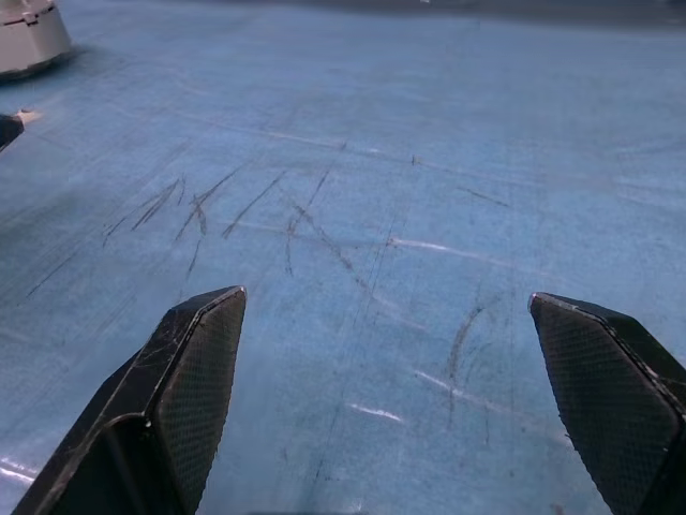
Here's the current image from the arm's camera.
Input: depth from camera for the point at (465, 472)
(Unit: mm) Digits only.
Output: 103
Input: The point at (90, 351) and the housing at pixel (27, 38): how much farther off is the second one in mm? Digits only.
Output: 149
Input: I'd like the distance from the camera to the point at (294, 115). (Unit: mm) Digits only.
Output: 244
Input: depth from camera for the point at (107, 147)
(Unit: mm) Digits only.
Output: 222
Input: Which of these two is further from the camera: the point at (498, 211), the point at (482, 137)?
Output: point at (482, 137)
Input: I want to know how far the point at (482, 137) is from the housing at pixel (27, 38). (Unit: mm) Digits only.
Output: 298
Input: If I'm looking through this camera, how far away is the point at (112, 101) in mm? Digits only.
Output: 264
